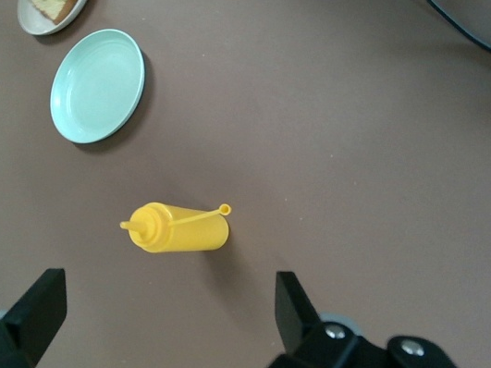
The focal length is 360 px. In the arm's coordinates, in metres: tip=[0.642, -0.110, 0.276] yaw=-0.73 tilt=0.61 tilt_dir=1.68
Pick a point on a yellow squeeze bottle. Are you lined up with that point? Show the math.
Yellow squeeze bottle: at (161, 227)
Where the gripper would land, going straight down: (300, 259)
Offset right in the picture: about -0.093 m
Offset up in the picture: about 0.032 m
Picture right, in the arm's axes = (cos(yaw), sin(yaw)) = (cos(-0.73), sin(-0.73)) = (0.745, -0.667)
Picture up, in the arm's axes = (-sin(yaw), cos(yaw)) = (0.667, 0.745)
Move = offset right * picture right + offset up * picture up = -0.093 * (0.745, -0.667) + 0.032 * (0.667, 0.745) = (-0.048, 0.086) m
Goal = tip + move = (0.642, -0.110) + (-0.048, 0.086) = (0.594, -0.024) m
Distance to move = sqrt((-0.048)^2 + 0.086^2) = 0.098 m
Lined up (within 0.02 m)? 0.098 >= 0.02, so no
